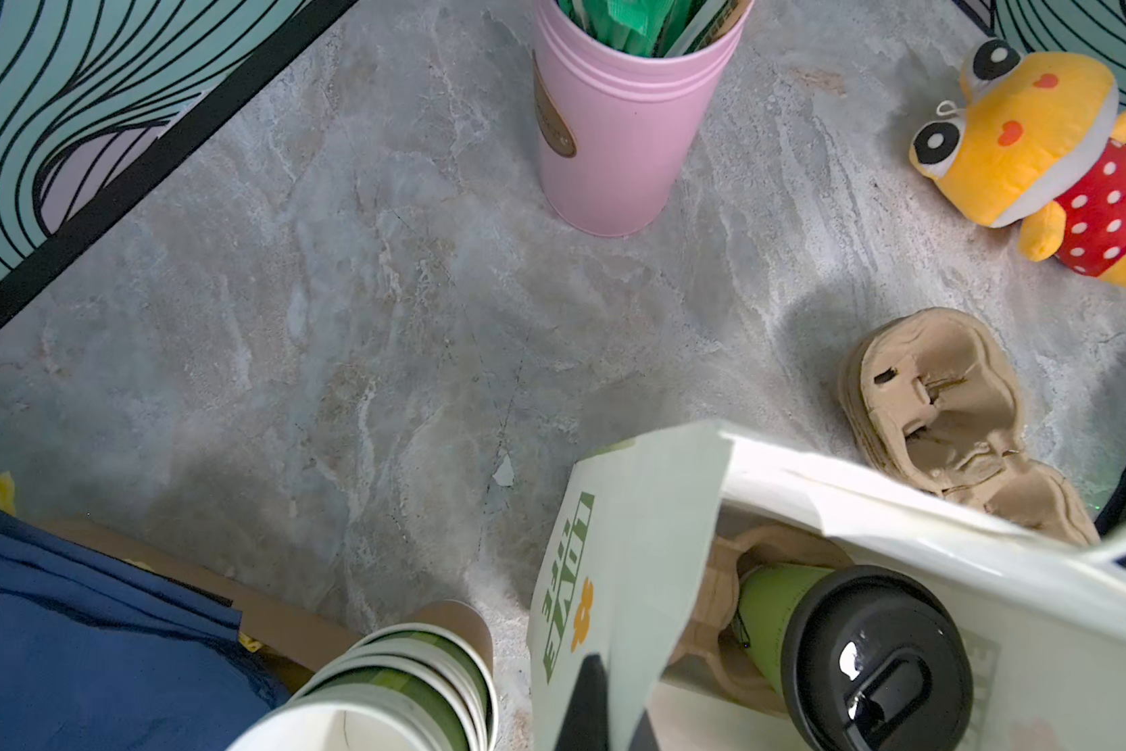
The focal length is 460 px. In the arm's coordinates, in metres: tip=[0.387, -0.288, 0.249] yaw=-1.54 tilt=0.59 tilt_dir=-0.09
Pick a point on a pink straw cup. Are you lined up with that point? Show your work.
Pink straw cup: at (620, 108)
Spot straight below the gripper: (579, 589)
Error right in the image ≈ 0.022 m
Error up in the image ≈ 0.208 m
Image right, in the arm's axes = (cos(yaw), sin(yaw)) = (cos(-1.54), sin(-1.54)) = (0.031, -1.000)
Image up, in the arm's axes = (-sin(yaw), cos(yaw)) = (1.000, 0.031)
Move = error right * image right + error up * image up = 0.022 * (0.031, -1.000) + 0.208 * (1.000, 0.031) = (0.209, -0.016) m
Target = tip + move = (0.387, -0.288) + (0.209, -0.016) = (0.596, -0.304) m
Length of the move = sqrt(0.209^2 + (-0.016)^2) = 0.210 m
Lined up (within 0.02 m)? 0.210 >= 0.02, so no
